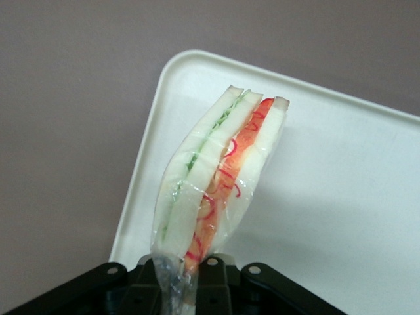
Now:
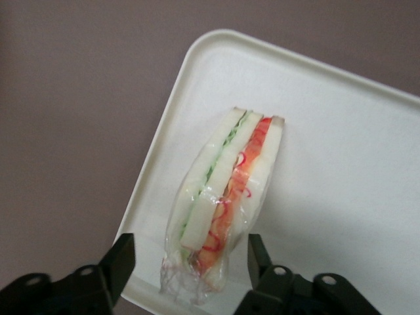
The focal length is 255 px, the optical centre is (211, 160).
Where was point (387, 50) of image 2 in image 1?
[336, 61]
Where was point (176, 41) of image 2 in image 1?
[149, 62]
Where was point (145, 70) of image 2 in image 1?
[122, 91]
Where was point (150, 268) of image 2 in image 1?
hidden
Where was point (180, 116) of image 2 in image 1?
[160, 132]
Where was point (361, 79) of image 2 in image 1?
[317, 88]
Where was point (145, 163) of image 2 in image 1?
[132, 179]
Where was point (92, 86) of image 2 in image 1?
[71, 109]
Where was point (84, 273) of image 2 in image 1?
on the gripper
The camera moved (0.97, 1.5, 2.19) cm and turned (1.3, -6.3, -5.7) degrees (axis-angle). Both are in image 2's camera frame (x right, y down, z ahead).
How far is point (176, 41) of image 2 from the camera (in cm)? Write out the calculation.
In image 1: (149, 62)
Lens distortion: small
Without the rotation = (149, 62) rotated by (-1.3, 6.3, 5.7) degrees = (188, 66)
Parallax in y = 66 - 41 = 25 px
Pixels from centre = 66 - 160 = -94 px
Depth = (focal length * move down - pixels from centre * move ahead) / parallax = (255 * 1.5 - (-94) * 2.19) / 25 = (382.5 - (-205.86)) / 25 = 588.36 / 25 = 23.5 cm
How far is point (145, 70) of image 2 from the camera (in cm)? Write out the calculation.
In image 1: (122, 91)
Lens distortion: small
Without the rotation = (122, 91) rotated by (-1.3, 6.3, 5.7) degrees = (159, 92)
Parallax in y = 92 - 70 = 22 px
Pixels from centre = 92 - 160 = -68 px
Depth = (focal length * move down - pixels from centre * move ahead) / parallax = (255 * 1.5 - (-68) * 2.19) / 22 = (382.5 - (-148.92)) / 22 = 531.42 / 22 = 24.2 cm
